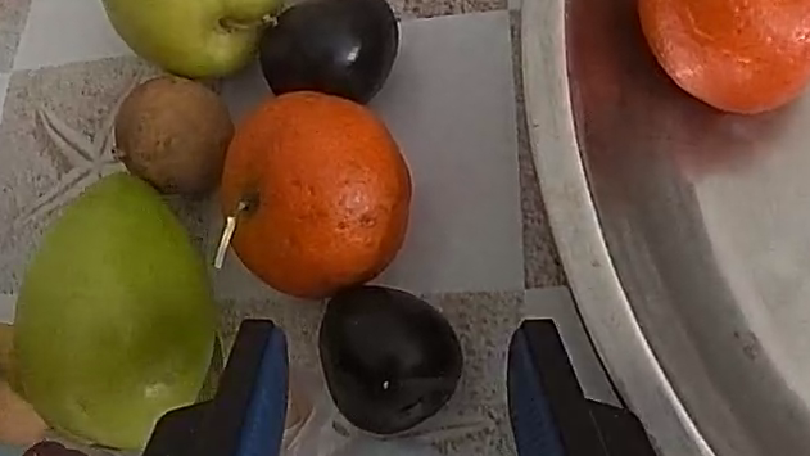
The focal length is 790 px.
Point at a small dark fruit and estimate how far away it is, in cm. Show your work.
Pixel: (389, 350)
Edge pixels: (325, 372), (458, 342)
Apparent size = √((458 - 325)² + (372 - 342)²) = 136 px
Actual size ≈ 2.3 cm
Distance = focal length · actual size / apparent size = 790 · 2.3 / 136 = 13.4 cm
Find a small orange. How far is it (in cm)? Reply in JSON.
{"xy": [738, 3], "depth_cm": 12.5}
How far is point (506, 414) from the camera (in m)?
0.139
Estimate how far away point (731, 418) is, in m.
0.112
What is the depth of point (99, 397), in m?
0.126
